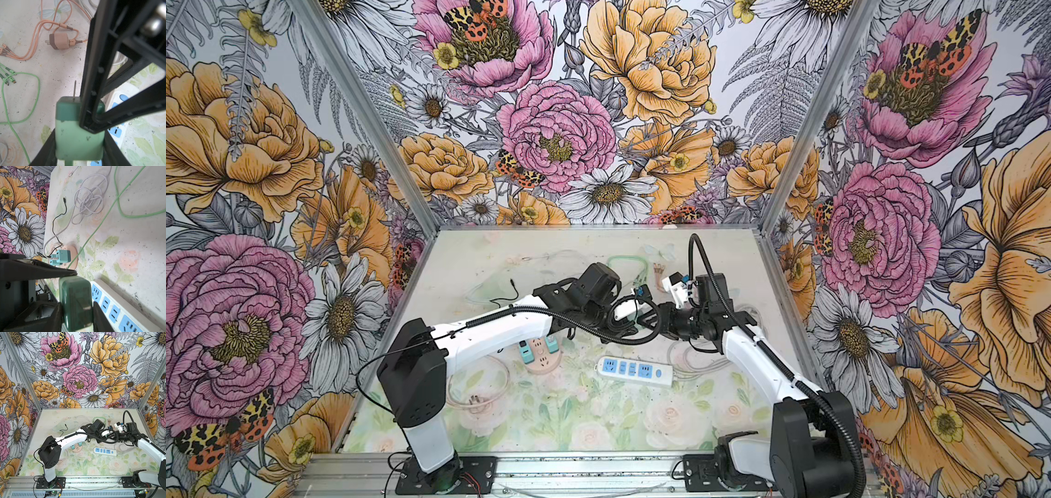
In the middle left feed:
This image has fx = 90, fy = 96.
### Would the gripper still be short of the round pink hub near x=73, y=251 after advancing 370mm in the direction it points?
no

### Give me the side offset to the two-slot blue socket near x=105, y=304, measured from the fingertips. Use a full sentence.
Centering the tool tip on the two-slot blue socket near x=105, y=304 calls for a sideways translation of 62mm to the right.

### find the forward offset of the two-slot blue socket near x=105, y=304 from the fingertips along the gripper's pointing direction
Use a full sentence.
Projected onto the approach axis, the distance from the fingertips to the two-slot blue socket near x=105, y=304 comes to 79mm.

